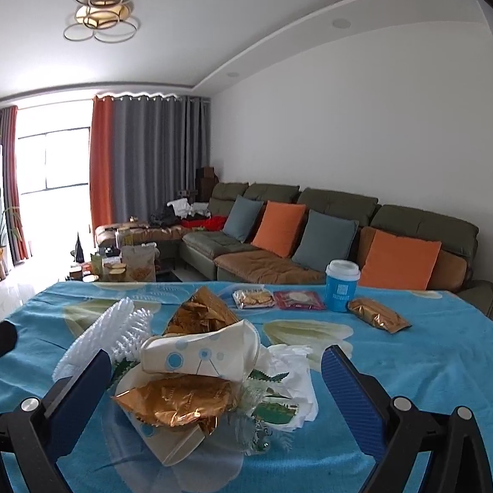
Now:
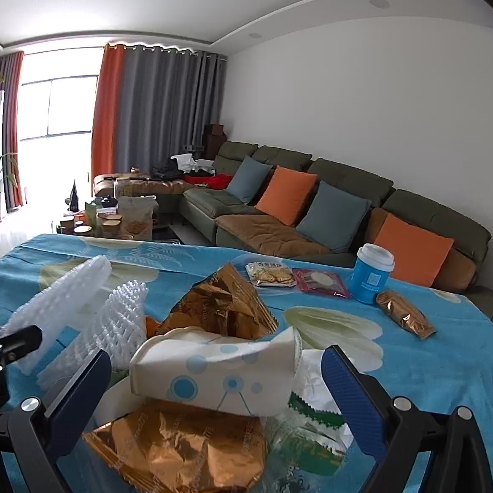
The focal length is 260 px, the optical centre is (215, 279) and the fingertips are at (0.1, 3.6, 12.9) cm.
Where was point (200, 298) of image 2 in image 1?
[188, 313]
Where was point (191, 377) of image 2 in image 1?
[178, 352]
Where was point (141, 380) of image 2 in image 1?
[148, 360]
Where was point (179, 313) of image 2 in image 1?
[173, 325]
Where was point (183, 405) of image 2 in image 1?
[176, 376]
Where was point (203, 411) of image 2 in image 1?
[189, 379]
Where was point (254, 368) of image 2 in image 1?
[218, 343]
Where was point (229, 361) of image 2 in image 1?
[201, 340]
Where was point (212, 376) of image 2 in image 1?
[191, 350]
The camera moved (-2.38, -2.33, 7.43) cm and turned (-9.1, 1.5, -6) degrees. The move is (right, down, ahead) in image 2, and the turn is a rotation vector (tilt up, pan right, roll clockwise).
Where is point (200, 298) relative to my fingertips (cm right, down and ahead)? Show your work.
Same point in image 1: (188, 313)
Lens distortion: small
With the camera's turn undone = (188, 313) rotated by (9.1, -1.5, 6) degrees = (180, 268)
Shift in y = 268 - 298 = -30 px
Pixels from centre = 268 - 279 = -11 px
Depth = (focal length * move down - pixels from centre * move ahead) / shift = (260 * (-2.33) - (-11) * 7.43) / (-30) = (-605.8 - (-81.73)) / (-30) = -524.07 / (-30) = 17.5 cm
Right of the camera = (x - centre x) * depth / focal length = (200 - 215) * 17.5 / 260 = -1.0 cm
Down from the camera = (y - centre y) * depth / focal length = (298 - 279) * 17.5 / 260 = 1.3 cm
From the fingertips = (right, down, depth) - fingertips = (-1.0, 1.3, 17.5) - (0.1, 3.6, 12.9) = (-1.1, -2.3, 4.6) cm
Between the fingers? no
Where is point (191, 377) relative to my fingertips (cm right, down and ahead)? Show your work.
Same point in image 1: (178, 352)
Lens distortion: small
With the camera's turn undone = (178, 352) rotated by (9.1, -1.5, 6) degrees = (167, 305)
Shift in y = 305 - 377 = -72 px
Pixels from centre = 305 - 279 = 26 px
Depth = (focal length * move down - pixels from centre * move ahead) / shift = (260 * (-2.33) - 26 * 7.43) / (-72) = (-605.8 - 193.18) / (-72) = -798.98 / (-72) = 11.1 cm
Right of the camera: about -1.1 cm
Down from the camera: about 4.4 cm
From the fingertips = (right, down, depth) - fingertips = (-1.1, 4.4, 11.1) - (0.1, 3.6, 12.9) = (-1.2, 0.8, -1.8) cm
Between the fingers? yes
